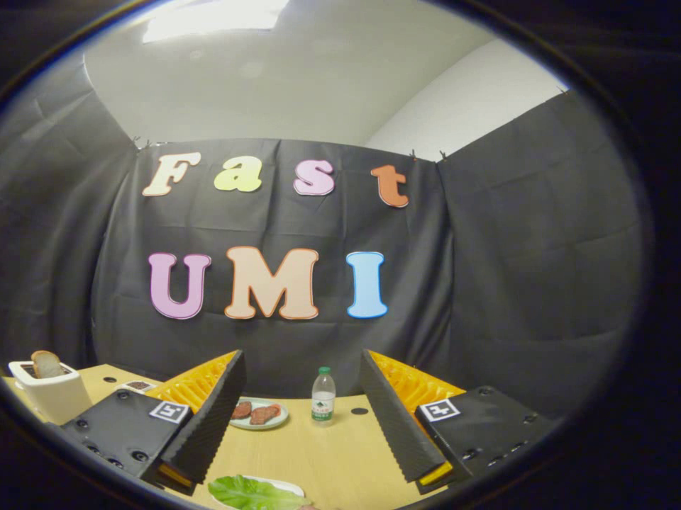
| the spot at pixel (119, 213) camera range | 71.7 cm |
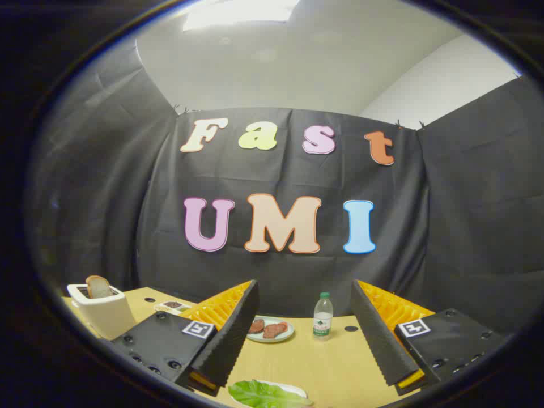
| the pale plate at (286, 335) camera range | 48.2 cm |
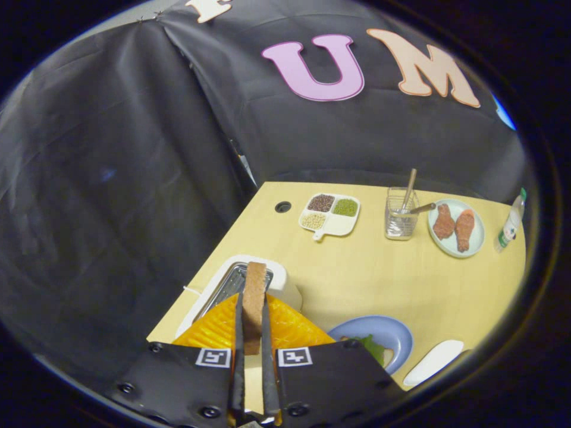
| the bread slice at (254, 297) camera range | 12.2 cm |
